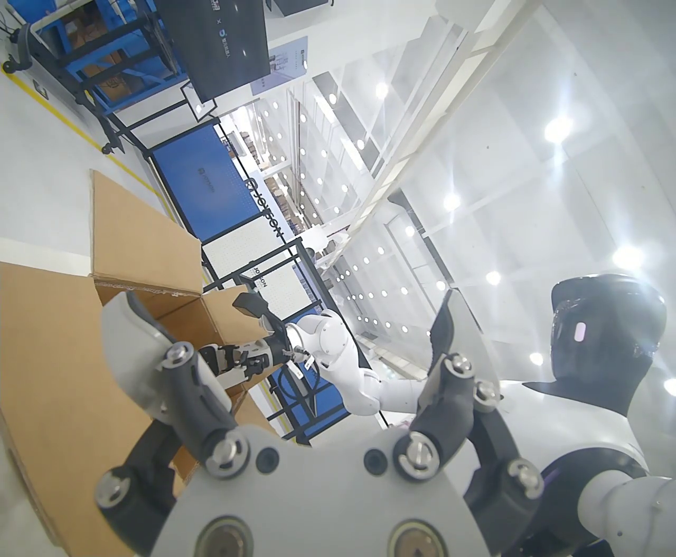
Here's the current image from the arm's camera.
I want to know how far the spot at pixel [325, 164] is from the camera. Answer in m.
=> approximately 6.010 m
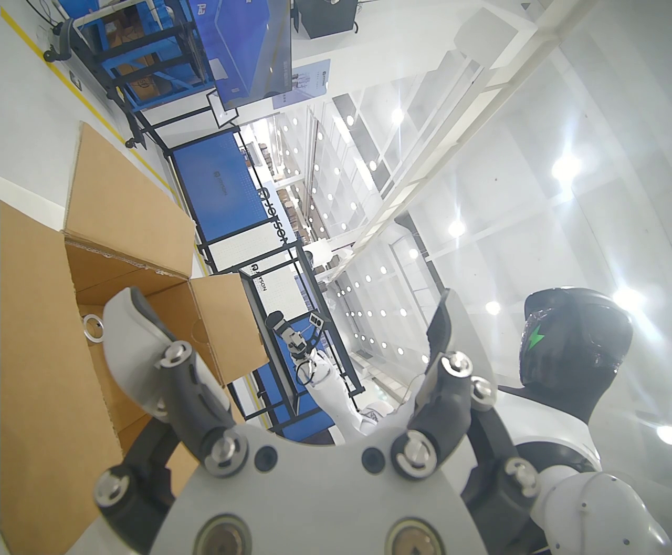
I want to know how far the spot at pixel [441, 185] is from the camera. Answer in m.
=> approximately 5.131 m
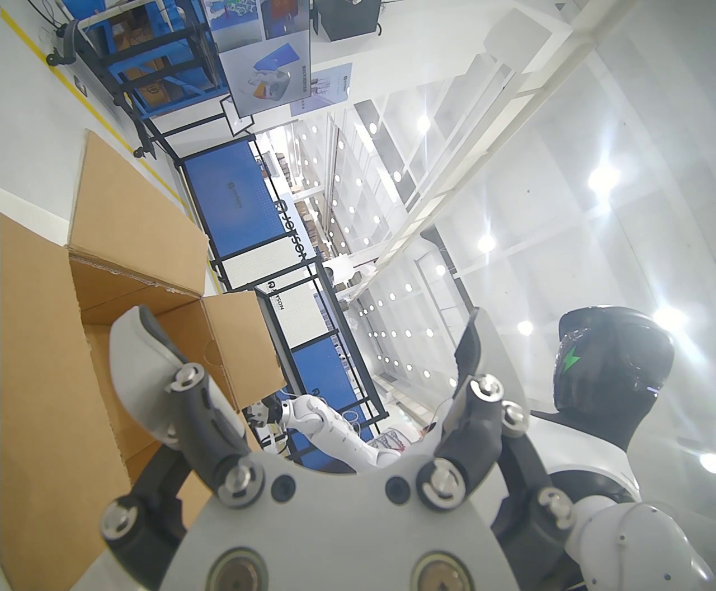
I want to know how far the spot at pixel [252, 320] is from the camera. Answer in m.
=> approximately 0.584 m
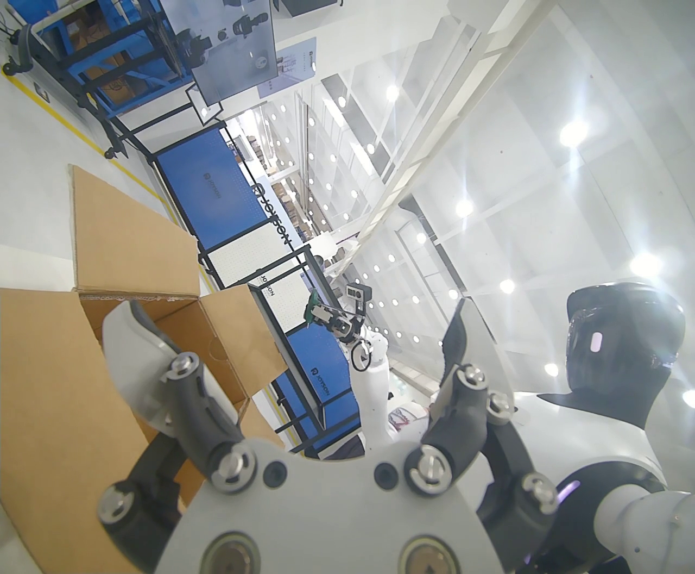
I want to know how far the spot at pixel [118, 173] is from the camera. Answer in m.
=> approximately 2.258 m
